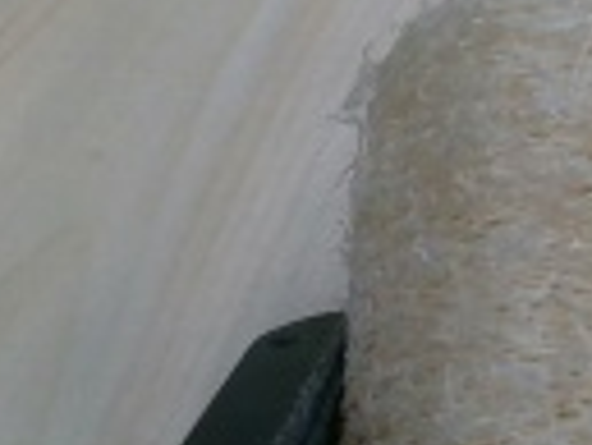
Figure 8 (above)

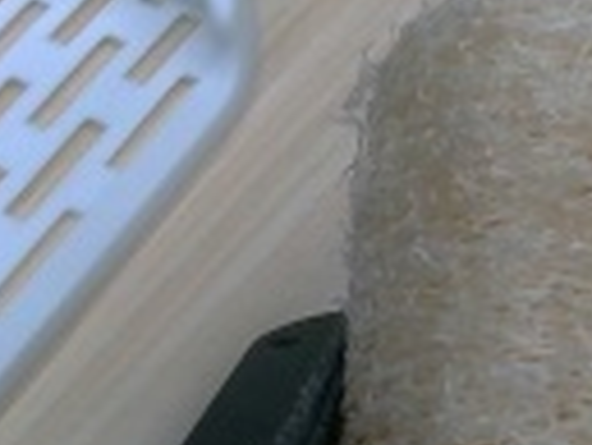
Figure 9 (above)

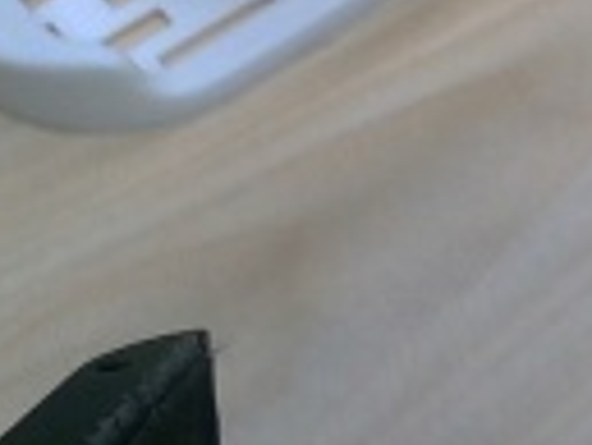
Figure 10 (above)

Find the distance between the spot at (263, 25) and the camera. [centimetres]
17.1 centimetres.
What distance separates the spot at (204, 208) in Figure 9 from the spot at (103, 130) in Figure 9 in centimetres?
2.4 centimetres.
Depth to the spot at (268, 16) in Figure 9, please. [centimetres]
19.6 centimetres.
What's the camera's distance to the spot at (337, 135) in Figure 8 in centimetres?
14.9 centimetres.
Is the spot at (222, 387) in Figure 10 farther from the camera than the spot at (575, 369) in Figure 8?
Yes.
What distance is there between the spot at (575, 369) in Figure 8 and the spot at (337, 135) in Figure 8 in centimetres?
9.4 centimetres.
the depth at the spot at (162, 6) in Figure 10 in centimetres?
18.0 centimetres.
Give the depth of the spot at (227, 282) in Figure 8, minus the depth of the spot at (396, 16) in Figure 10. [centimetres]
-3.2 centimetres.
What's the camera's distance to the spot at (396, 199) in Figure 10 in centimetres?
15.5 centimetres.
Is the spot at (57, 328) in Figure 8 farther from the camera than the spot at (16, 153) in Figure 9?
No.
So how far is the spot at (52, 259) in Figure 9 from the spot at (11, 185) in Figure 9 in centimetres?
2.0 centimetres.
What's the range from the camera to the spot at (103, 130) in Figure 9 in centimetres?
18.8 centimetres.
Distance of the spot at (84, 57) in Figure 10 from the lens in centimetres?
15.9 centimetres.
